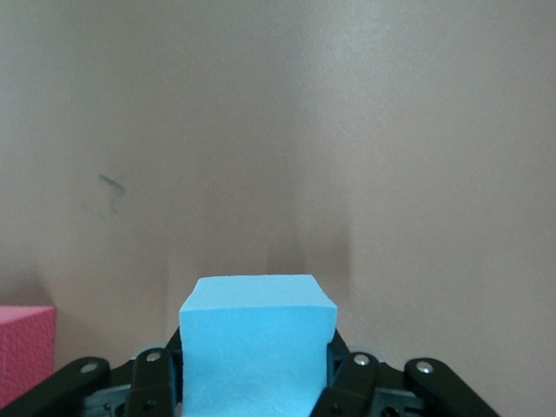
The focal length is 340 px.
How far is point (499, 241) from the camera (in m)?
0.196
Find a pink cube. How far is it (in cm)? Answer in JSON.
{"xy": [26, 326], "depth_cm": 18.3}
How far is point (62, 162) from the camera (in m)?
0.212
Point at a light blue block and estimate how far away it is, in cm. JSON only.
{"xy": [255, 334], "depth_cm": 12.1}
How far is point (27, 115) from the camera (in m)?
0.215
